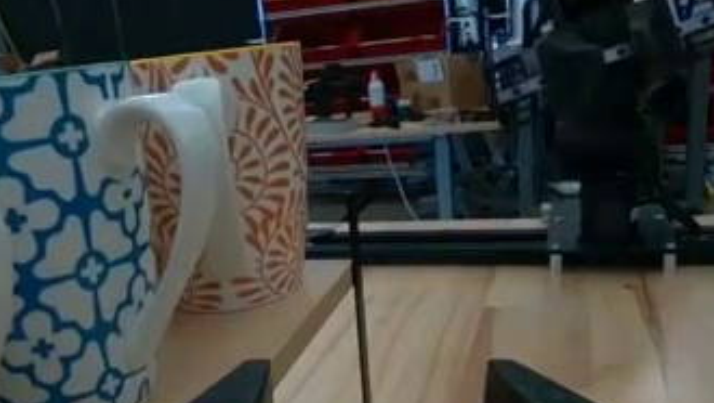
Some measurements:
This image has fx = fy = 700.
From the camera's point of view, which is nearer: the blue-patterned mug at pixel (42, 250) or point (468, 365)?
The blue-patterned mug at pixel (42, 250) is the nearer one.
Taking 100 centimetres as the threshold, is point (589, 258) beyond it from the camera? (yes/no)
no
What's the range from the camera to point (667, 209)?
I'd say 72.6 centimetres.
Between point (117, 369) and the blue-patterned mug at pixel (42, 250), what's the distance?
Somewhere around 4.7 centimetres.
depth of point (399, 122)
Close to 447.8 centimetres.
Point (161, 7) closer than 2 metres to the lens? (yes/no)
no
